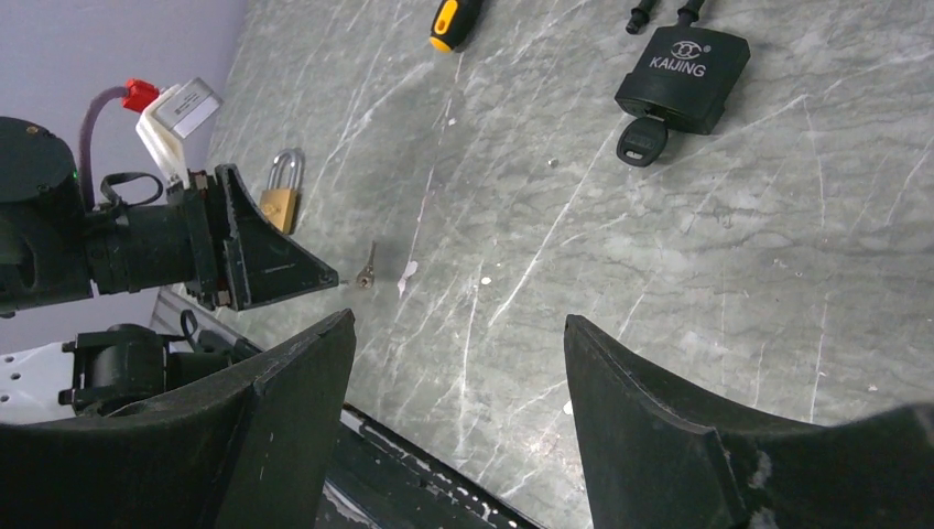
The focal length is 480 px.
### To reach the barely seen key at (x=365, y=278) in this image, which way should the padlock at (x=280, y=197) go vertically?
down

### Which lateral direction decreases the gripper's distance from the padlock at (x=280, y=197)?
left

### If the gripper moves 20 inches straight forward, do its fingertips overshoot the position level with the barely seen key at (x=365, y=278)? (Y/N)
Y

